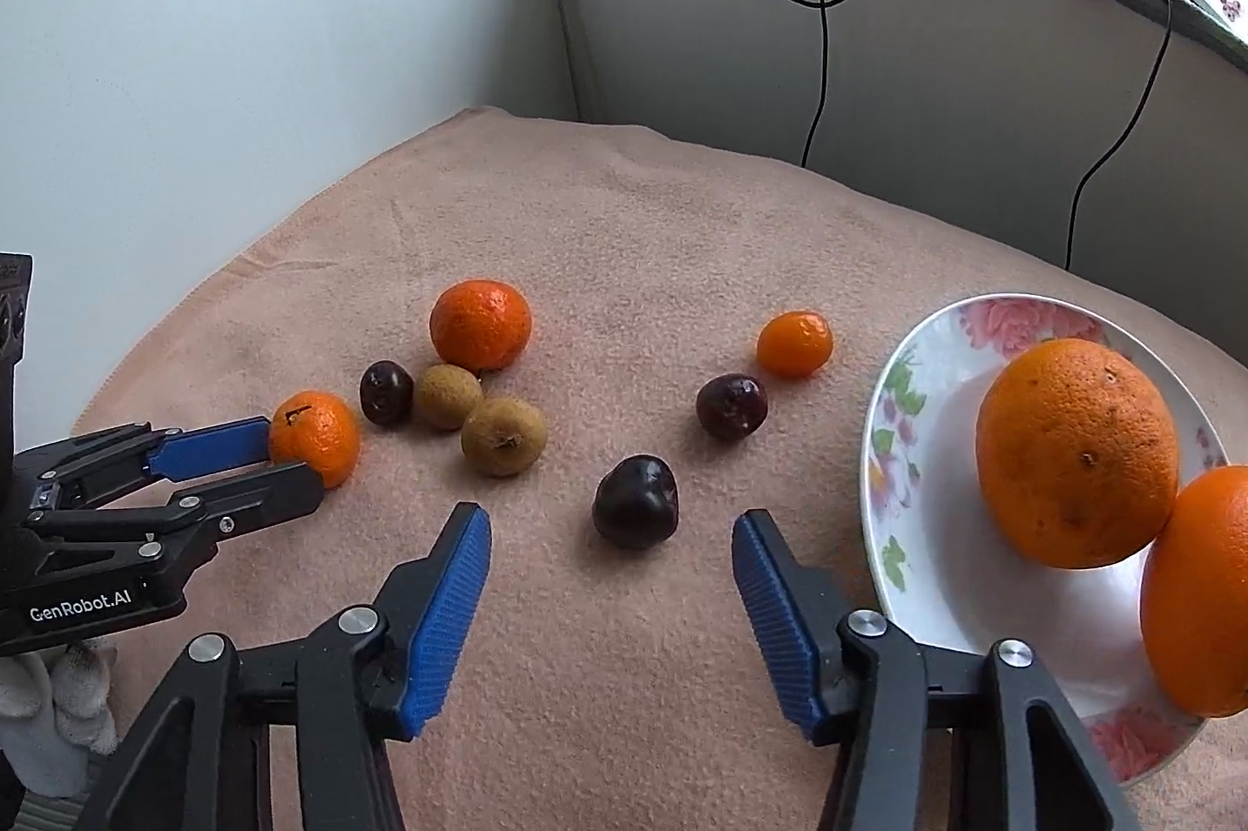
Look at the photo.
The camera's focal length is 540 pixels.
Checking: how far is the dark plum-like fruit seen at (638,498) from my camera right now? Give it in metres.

Somewhere near 0.147 metres.

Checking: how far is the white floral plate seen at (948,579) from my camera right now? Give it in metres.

Somewhere near 0.122 metres.

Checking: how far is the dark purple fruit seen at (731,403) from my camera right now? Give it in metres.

Somewhere near 0.168 metres.

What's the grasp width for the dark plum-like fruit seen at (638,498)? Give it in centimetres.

My estimate is 2.4 centimetres.

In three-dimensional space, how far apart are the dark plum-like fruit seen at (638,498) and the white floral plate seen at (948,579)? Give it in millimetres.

~94 millimetres

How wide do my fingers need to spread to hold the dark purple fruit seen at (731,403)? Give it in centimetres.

2.3 centimetres or so.

